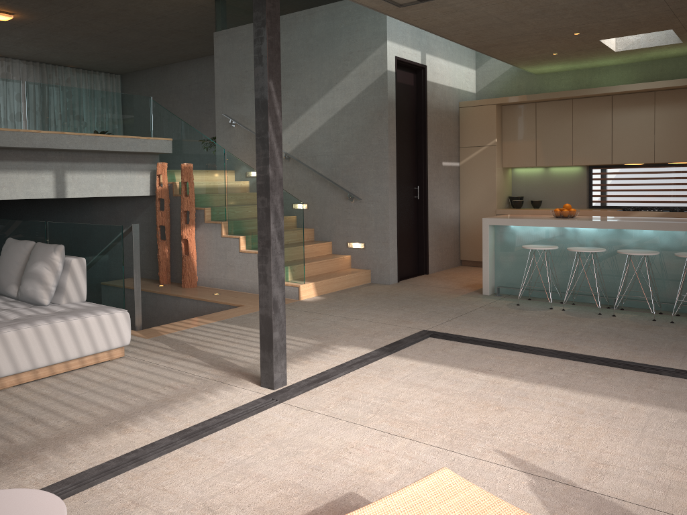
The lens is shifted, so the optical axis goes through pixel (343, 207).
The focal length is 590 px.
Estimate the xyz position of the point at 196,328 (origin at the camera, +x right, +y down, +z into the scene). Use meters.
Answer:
(-1.37, 1.12, 5.51)

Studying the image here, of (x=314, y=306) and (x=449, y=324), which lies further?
(x=314, y=306)

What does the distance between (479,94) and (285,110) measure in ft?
10.7

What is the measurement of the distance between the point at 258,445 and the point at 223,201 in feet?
16.0

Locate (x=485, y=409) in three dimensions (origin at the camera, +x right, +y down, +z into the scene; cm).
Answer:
(84, 119, 350)

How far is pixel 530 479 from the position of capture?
267cm

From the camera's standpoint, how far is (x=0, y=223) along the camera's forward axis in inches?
266

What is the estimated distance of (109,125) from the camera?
24.7 ft

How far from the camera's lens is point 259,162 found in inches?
150

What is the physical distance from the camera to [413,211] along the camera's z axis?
332 inches

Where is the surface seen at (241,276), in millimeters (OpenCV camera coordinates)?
(-1258, 852, 7336)

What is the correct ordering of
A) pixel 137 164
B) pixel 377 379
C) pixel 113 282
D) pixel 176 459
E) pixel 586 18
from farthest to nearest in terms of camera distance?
pixel 137 164 > pixel 586 18 > pixel 113 282 > pixel 377 379 > pixel 176 459

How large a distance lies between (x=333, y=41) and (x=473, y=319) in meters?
4.35

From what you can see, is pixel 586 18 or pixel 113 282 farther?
pixel 586 18

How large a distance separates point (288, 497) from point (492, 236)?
4.90m

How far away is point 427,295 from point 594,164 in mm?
3288

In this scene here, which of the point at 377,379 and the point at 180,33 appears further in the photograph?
the point at 180,33

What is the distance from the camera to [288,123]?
866cm

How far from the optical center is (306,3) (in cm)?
838

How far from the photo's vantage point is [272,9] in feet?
12.3

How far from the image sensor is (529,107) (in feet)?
28.9

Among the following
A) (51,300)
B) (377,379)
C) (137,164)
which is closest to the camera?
(377,379)

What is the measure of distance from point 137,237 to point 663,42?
6476mm
